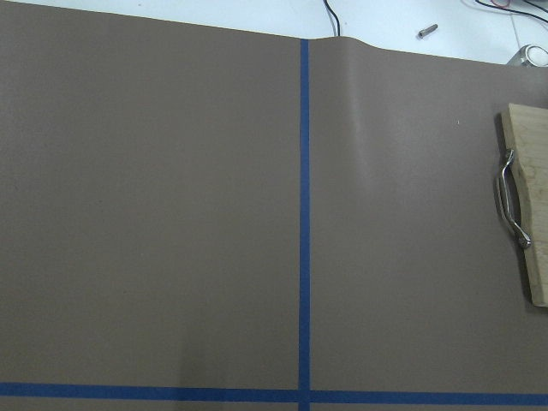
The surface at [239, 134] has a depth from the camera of 427 millimeters.
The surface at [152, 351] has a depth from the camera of 341 millimeters.
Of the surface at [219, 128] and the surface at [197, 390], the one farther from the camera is the surface at [219, 128].
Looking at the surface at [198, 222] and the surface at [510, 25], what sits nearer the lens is the surface at [198, 222].
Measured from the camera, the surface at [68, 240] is 363 millimeters away.
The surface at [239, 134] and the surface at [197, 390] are 251 millimeters apart.
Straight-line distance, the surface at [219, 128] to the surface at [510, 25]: 607 millimeters.
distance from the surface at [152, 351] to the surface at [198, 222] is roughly 122 millimeters
